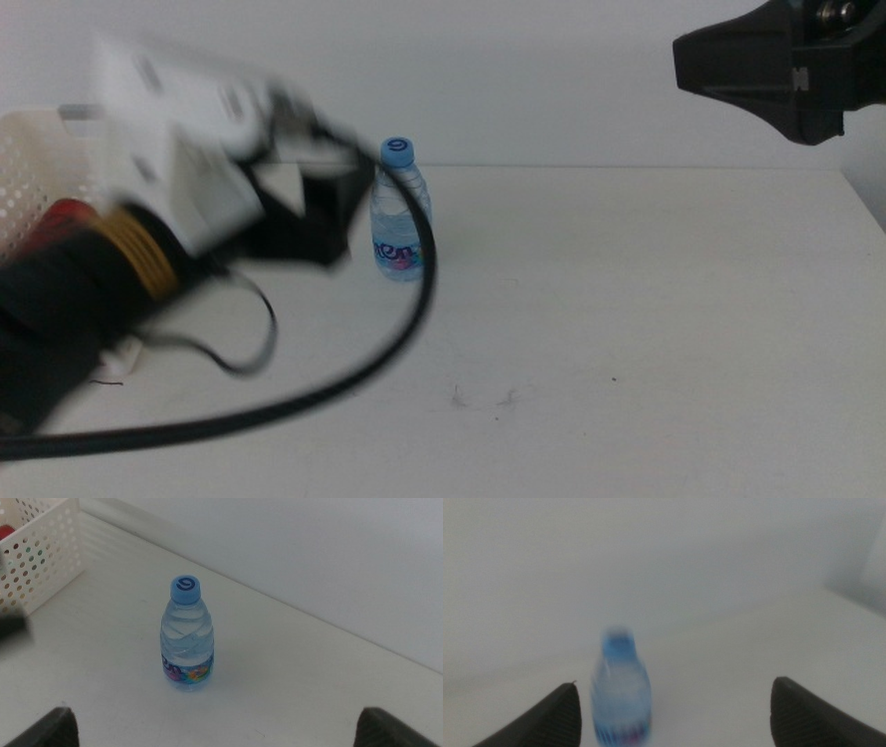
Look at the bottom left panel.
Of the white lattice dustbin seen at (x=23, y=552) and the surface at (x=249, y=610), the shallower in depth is the white lattice dustbin seen at (x=23, y=552).
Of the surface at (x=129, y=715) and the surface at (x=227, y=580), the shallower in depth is the surface at (x=129, y=715).
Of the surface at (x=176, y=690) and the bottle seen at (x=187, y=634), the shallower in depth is the bottle seen at (x=187, y=634).
